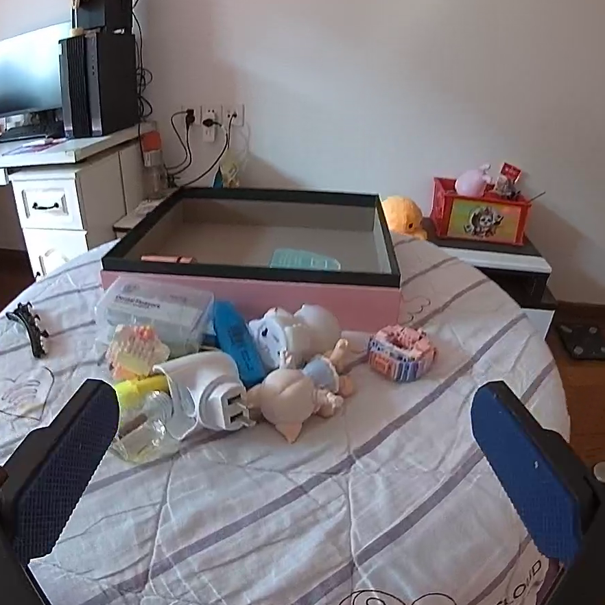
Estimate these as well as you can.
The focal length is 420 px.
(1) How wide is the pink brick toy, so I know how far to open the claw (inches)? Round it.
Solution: About 2 inches
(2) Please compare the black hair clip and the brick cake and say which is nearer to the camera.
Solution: The brick cake
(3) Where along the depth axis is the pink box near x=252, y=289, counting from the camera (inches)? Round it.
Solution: About 15 inches
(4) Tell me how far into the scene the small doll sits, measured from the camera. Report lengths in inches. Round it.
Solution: About 11 inches
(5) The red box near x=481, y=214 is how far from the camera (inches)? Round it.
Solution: About 52 inches
